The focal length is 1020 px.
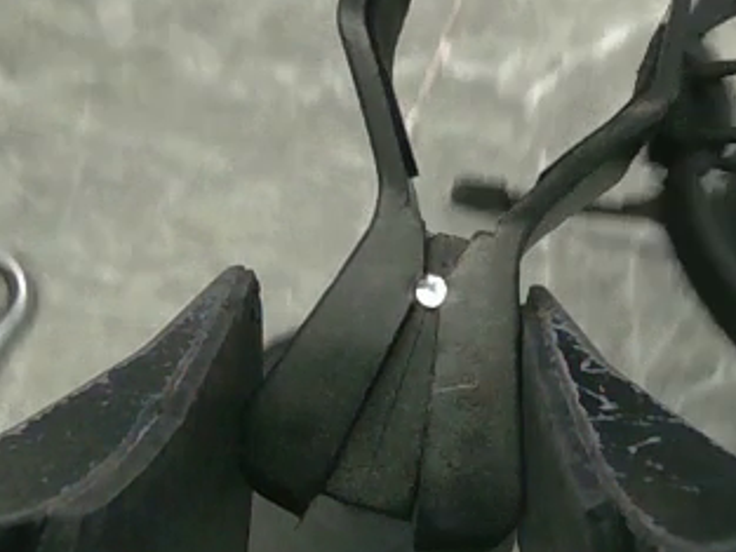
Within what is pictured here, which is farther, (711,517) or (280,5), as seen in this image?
(280,5)

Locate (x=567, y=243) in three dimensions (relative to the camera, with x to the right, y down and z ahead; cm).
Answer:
(7.5, -1.3, 37.8)

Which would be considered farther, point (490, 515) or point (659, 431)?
point (490, 515)

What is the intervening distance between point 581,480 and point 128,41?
347 mm

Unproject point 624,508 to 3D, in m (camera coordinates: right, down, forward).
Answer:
(0.018, 0.016, 0.070)

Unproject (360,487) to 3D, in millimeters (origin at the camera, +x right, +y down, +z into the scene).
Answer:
(-1, 24, 121)

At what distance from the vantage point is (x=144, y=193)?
372 millimetres

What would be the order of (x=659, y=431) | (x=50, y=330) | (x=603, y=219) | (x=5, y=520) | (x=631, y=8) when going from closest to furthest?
(x=5, y=520), (x=659, y=431), (x=50, y=330), (x=603, y=219), (x=631, y=8)

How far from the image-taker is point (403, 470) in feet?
0.397

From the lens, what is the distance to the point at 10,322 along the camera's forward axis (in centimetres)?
34.5

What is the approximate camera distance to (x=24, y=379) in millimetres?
347

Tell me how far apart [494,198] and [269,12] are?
0.118 metres

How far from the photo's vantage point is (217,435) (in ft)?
0.342

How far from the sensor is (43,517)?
0.216 ft

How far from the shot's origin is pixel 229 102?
1.268 feet

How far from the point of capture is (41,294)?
357 mm

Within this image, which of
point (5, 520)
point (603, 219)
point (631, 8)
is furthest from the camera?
point (631, 8)

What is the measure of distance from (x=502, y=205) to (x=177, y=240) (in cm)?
11.8

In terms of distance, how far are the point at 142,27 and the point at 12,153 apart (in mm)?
70

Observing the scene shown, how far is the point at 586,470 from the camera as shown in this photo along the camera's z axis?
0.082m

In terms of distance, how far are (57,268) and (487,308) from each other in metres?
0.264

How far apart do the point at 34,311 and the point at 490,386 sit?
0.867 feet

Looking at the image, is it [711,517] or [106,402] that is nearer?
[711,517]
